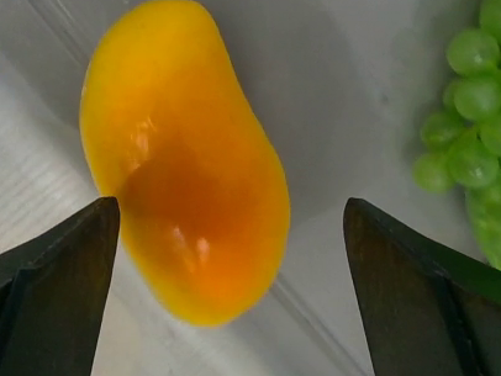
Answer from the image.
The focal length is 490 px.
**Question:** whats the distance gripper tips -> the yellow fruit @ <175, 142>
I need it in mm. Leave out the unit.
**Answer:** 26

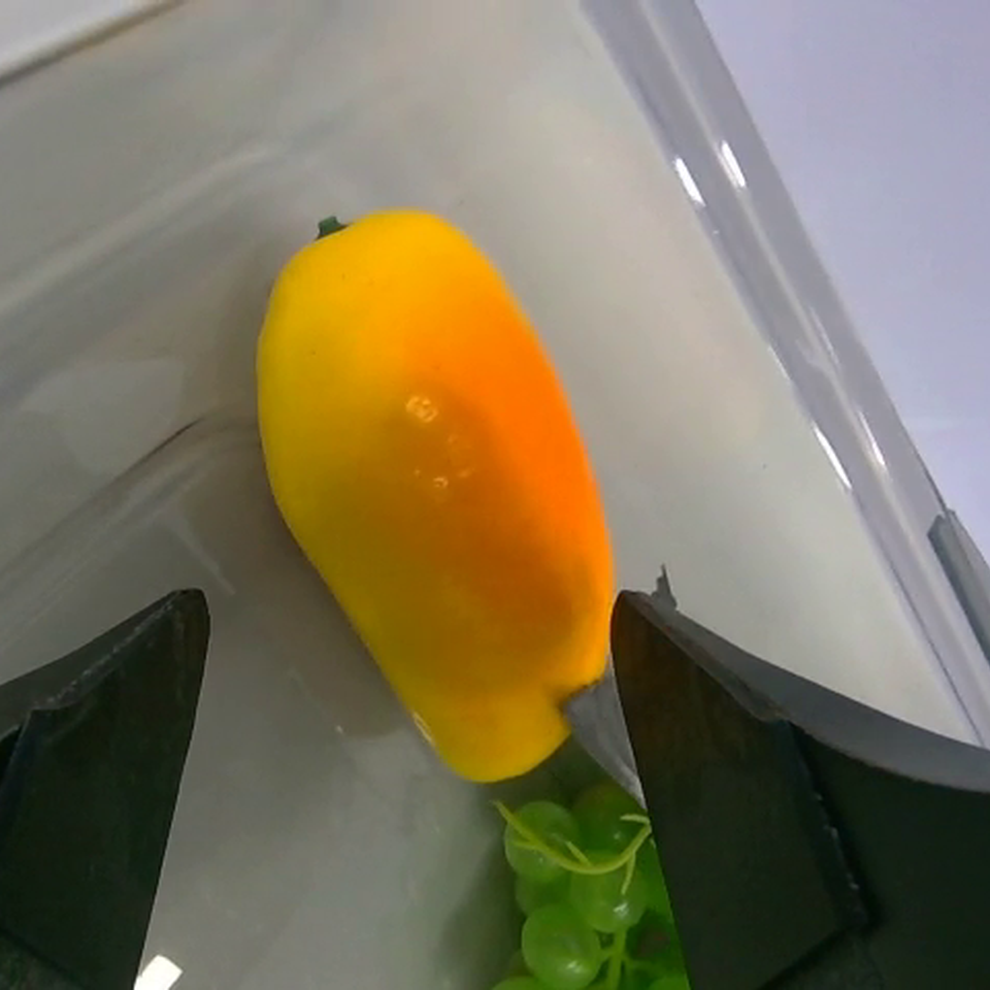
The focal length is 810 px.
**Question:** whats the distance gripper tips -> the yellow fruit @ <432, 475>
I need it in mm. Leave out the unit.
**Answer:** 27

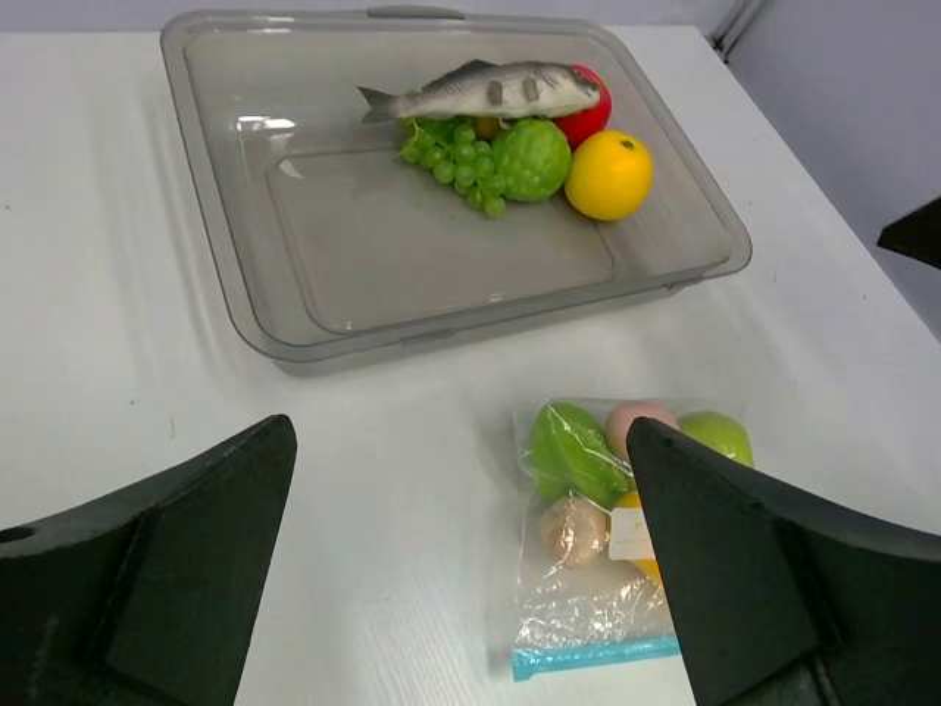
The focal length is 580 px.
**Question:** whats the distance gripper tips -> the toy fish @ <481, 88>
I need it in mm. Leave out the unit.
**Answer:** 419

